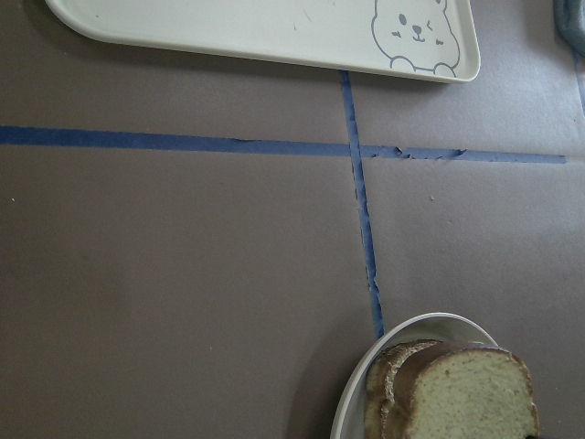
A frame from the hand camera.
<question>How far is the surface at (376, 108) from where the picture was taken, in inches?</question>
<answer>roughly 14.1 inches</answer>
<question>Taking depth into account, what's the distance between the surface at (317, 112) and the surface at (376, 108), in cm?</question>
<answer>roughly 6.1 centimeters</answer>
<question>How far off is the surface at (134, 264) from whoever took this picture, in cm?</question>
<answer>roughly 24.3 centimeters</answer>
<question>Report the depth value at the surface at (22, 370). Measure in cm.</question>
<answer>roughly 20.9 centimeters</answer>
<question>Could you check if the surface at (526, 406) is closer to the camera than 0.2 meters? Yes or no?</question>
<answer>no</answer>
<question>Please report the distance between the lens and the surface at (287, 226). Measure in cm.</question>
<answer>roughly 29.7 centimeters</answer>
